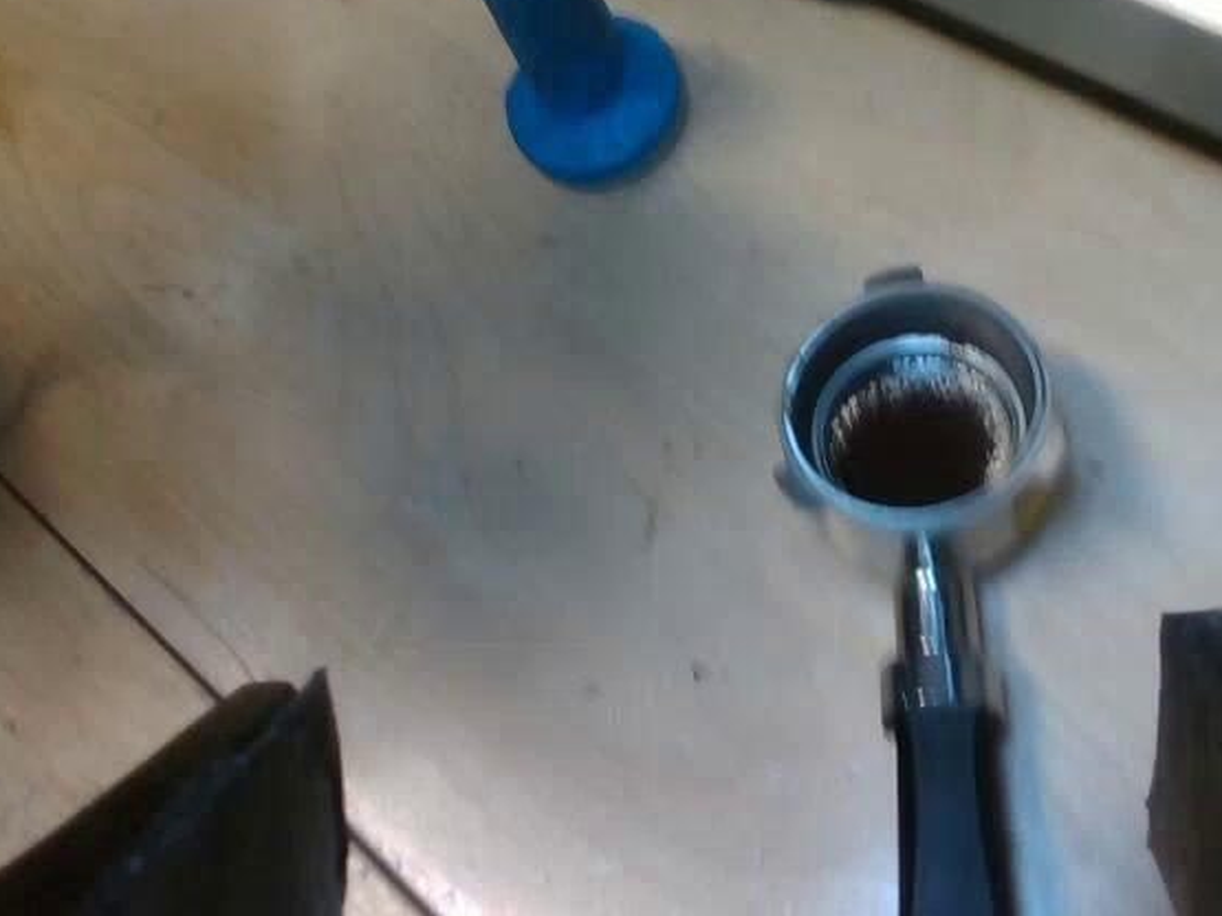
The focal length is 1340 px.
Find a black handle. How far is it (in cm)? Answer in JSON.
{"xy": [945, 743], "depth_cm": 28.1}
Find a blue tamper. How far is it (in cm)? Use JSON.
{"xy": [593, 93], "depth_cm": 36.1}
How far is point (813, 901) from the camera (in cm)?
29.8
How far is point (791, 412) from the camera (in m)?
0.30
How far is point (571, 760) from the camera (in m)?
0.32
